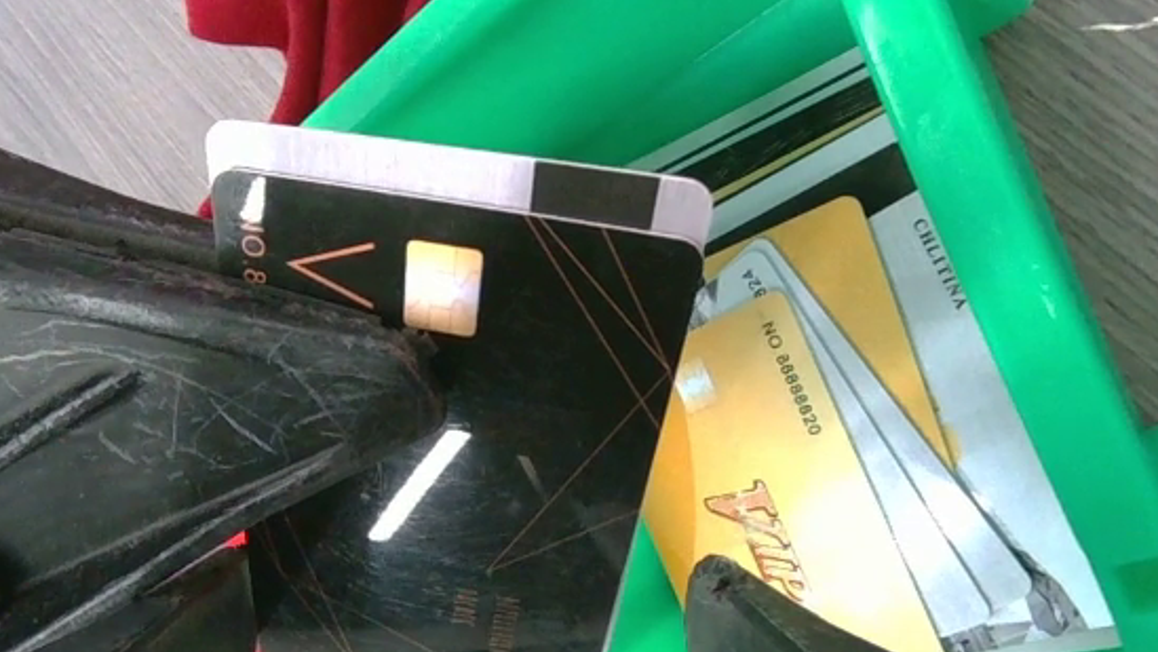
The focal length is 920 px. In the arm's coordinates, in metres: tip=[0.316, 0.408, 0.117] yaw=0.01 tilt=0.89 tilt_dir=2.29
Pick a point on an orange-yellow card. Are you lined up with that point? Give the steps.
Orange-yellow card: at (760, 499)
Going straight down, the gripper lands at: (472, 569)
Offset right in the image ≈ 0.018 m
Offset up in the image ≈ -0.002 m
Image right, in the arm's axes = (cos(yaw), sin(yaw)) = (cos(0.01), sin(0.01)) = (1.000, 0.010)
Image up, in the arm's axes = (-sin(yaw), cos(yaw)) = (-0.010, 1.000)
Move = offset right · image right + offset up · image up = 0.018 · (1.000, 0.010) + (-0.002) · (-0.010, 1.000) = (0.018, -0.002) m
New position = tip + move = (0.316, 0.408) + (0.018, -0.002) = (0.334, 0.406) m
Length of the move = √(0.018² + (-0.002)²) = 0.018 m
Lined up (within 0.02 m)? 0.018 < 0.02, so yes
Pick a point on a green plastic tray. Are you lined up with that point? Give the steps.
Green plastic tray: at (591, 45)
Going straight down, the gripper lands at: (472, 569)
Offset right in the image ≈ -0.011 m (measured parallel to the ground, though from here the point appears right of the landing spot)
Offset up in the image ≈ 0.088 m
Image right, in the arm's axes = (cos(yaw), sin(yaw)) = (cos(0.01), sin(0.01)) = (1.000, 0.010)
Image up, in the arm's axes = (-sin(yaw), cos(yaw)) = (-0.010, 1.000)
Move = offset right · image right + offset up · image up = -0.011 · (1.000, 0.010) + 0.088 · (-0.010, 1.000) = (-0.012, 0.088) m
New position = tip + move = (0.316, 0.408) + (-0.012, 0.088) = (0.304, 0.496) m
Length of the move = √((-0.012)² + 0.088²) = 0.089 m
Lined up (within 0.02 m)? 0.089 ≥ 0.02, so no
